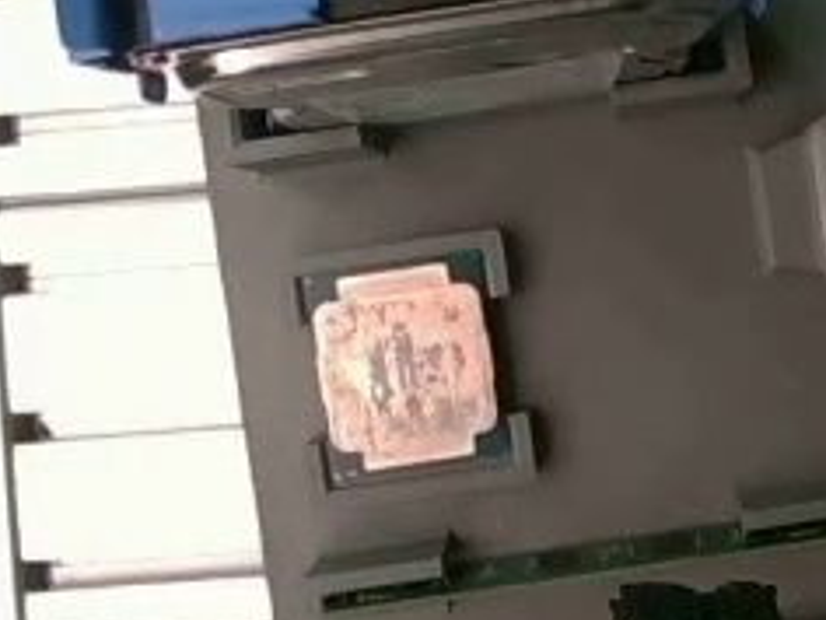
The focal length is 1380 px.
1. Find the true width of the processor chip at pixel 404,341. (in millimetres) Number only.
43
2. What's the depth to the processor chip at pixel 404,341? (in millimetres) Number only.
347
